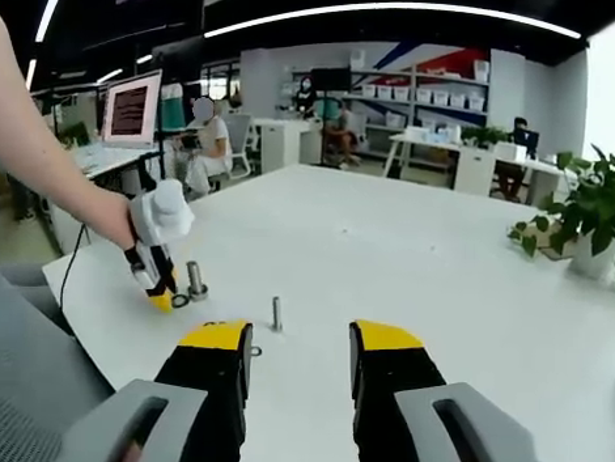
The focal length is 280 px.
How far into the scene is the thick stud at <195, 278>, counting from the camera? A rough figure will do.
41cm.
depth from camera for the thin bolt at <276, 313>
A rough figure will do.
37cm.
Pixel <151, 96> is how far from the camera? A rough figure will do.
67cm.
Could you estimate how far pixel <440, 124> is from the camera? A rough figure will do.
453cm.
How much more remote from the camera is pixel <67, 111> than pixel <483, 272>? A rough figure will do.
285cm.
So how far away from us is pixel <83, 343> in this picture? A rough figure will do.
29cm.
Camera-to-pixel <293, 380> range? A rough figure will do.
31cm.
